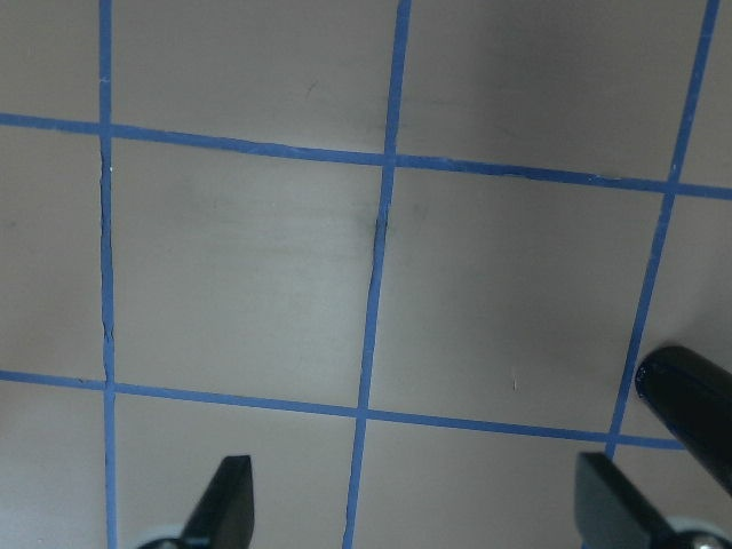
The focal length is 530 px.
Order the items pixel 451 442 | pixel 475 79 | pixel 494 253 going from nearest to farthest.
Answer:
pixel 475 79
pixel 494 253
pixel 451 442

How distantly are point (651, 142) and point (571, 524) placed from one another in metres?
0.373

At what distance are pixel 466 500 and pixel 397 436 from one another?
0.322 feet

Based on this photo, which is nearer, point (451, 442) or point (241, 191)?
point (241, 191)

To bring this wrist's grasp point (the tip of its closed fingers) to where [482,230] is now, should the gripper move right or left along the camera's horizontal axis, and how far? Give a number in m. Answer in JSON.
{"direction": "right", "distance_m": 0.085}

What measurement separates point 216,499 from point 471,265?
37.4cm

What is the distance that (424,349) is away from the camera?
0.488 metres

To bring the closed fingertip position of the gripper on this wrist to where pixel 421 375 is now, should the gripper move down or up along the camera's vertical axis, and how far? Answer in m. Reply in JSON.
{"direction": "down", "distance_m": 0.037}

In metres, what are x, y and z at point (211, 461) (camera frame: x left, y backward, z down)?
(0.158, -0.520, 0.185)

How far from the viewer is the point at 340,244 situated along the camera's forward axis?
466 mm

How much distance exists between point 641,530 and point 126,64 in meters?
0.472

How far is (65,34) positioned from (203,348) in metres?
0.287

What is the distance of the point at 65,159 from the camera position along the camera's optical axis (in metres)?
0.454

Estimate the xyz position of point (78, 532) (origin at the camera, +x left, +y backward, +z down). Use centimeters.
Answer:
(30.3, -54.4, 26.8)

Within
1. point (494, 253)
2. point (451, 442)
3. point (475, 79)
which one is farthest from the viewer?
point (451, 442)

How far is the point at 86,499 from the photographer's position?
534mm

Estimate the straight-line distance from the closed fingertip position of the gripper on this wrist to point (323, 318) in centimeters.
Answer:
32.7

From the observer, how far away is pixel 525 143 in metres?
0.443

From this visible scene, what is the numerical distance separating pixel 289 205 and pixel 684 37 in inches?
13.70

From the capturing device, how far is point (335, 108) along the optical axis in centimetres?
43.9

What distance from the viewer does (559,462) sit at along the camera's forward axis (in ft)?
1.681

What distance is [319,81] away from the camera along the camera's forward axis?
43.4 cm

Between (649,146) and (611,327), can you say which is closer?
(649,146)

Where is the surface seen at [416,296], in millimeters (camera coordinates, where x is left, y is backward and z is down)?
(-41, -476, 21)

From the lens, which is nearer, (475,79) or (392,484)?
(475,79)

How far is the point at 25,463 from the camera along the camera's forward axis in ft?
1.726

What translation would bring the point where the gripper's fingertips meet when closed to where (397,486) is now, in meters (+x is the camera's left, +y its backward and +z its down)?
(-0.014, -0.362, 0.152)
